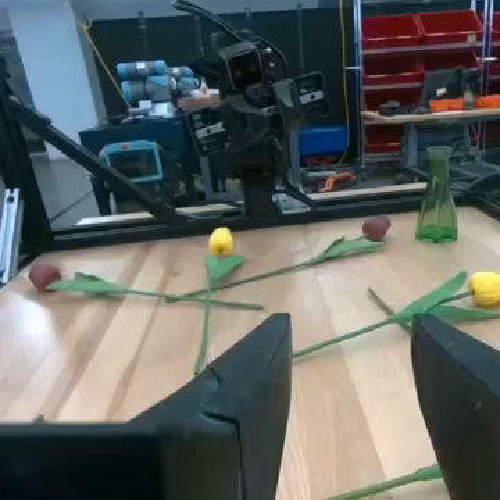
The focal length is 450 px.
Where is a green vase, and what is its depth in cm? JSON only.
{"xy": [438, 217], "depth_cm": 62.6}
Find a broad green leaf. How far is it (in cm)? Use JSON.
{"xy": [450, 286], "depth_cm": 45.0}
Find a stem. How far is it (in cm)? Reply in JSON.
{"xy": [320, 346], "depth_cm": 41.2}
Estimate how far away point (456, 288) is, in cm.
45.0
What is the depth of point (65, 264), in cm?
66.8
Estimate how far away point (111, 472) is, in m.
0.035
